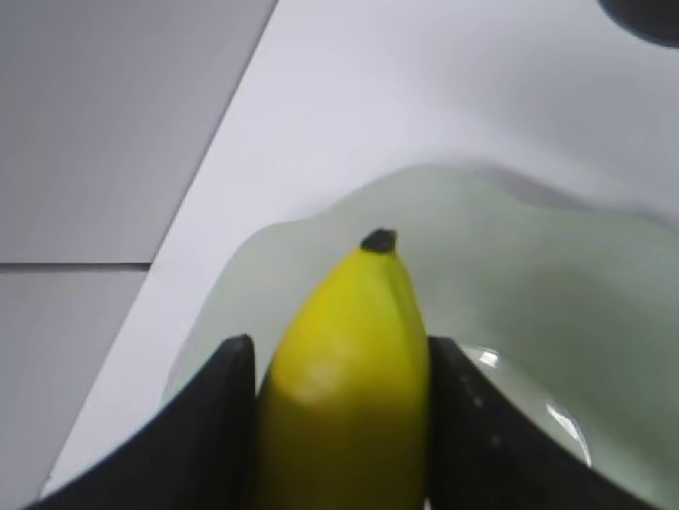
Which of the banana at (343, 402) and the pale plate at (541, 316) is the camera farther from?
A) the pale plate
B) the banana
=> A) the pale plate
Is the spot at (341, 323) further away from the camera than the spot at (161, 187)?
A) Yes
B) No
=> B) No
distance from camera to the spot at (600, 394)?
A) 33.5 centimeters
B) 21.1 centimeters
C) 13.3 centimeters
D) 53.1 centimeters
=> B) 21.1 centimeters
